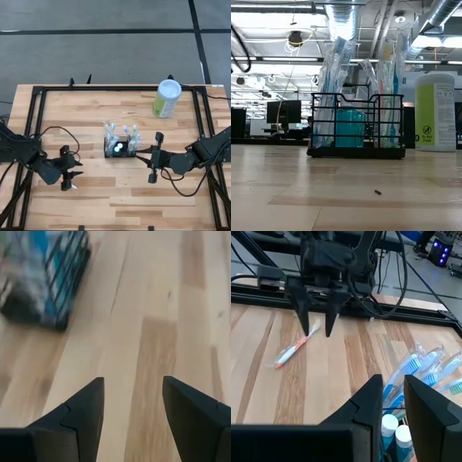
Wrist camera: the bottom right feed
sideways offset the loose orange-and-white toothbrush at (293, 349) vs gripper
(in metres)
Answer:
It's 0.186 metres left.
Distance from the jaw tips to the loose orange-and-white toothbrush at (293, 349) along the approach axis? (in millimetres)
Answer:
Still 328 millimetres.
